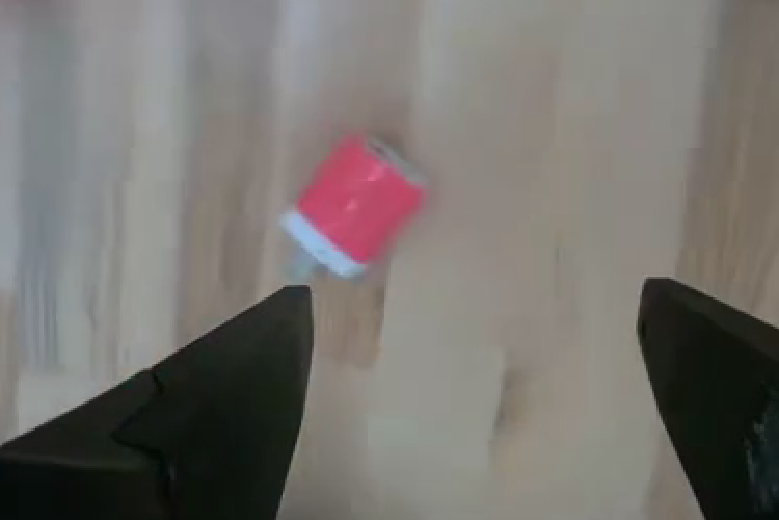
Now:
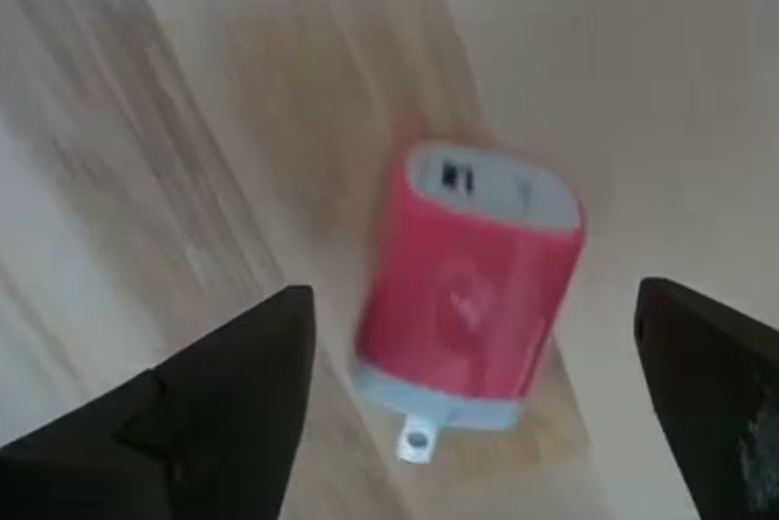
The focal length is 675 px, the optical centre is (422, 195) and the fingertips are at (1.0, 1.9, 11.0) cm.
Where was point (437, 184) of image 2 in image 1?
[368, 146]
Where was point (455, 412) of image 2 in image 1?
[324, 251]
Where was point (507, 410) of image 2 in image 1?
[350, 267]
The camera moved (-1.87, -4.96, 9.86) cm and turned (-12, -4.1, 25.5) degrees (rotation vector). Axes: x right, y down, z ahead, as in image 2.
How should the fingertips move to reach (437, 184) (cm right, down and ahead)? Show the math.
Match in image 1: (368, 146)
Lens distortion: small
With the camera's turn undone = (368, 146) rotated by (12, 4.1, -25.5) degrees = (366, 23)
Disparity in y = 23 - 184 = -161 px
Pixels from centre = 23 - 195 = -172 px
Depth = (focal length * move down - pixels from centre * move ahead) / disparity = (675 * (-4.96) - (-172) * 9.86) / (-161) = (-3348 - (-1695.92)) / (-161) = -1652.08 / (-161) = 10.3 cm
Right of the camera = (x - centre x) * depth / focal length = (437 - 422) * 10.3 / 675 = 0.2 cm
Down from the camera = (y - centre y) * depth / focal length = (184 - 195) * 10.3 / 675 = -0.2 cm
Offset = (right, down, depth) - fingertips = (0.2, -0.2, 10.3) - (1.0, 1.9, 11.0) = (-0.8, -2.1, -0.7) cm
Would the fingertips close on that exact spot? no
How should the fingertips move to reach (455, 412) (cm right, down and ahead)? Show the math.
Match in image 1: (324, 251)
Lens distortion: small
With the camera's turn undone = (324, 251) rotated by (12, 4.1, -25.5) degrees = (374, 140)
Disparity in y = 140 - 412 = -272 px
Pixels from centre = 140 - 195 = -55 px
Depth = (focal length * move down - pixels from centre * move ahead) / disparity = (675 * (-4.96) - (-55) * 9.86) / (-272) = (-3348 - (-542.3)) / (-272) = -2805.7 / (-272) = 10.3 cm
Right of the camera = (x - centre x) * depth / focal length = (455 - 422) * 10.3 / 675 = 0.5 cm
Down from the camera = (y - centre y) * depth / focal length = (412 - 195) * 10.3 / 675 = 3.3 cm
Offset = (right, down, depth) - fingertips = (0.5, 3.3, 10.3) - (1.0, 1.9, 11.0) = (-0.5, 1.4, -0.7) cm
Would the fingertips close on that exact spot? maybe
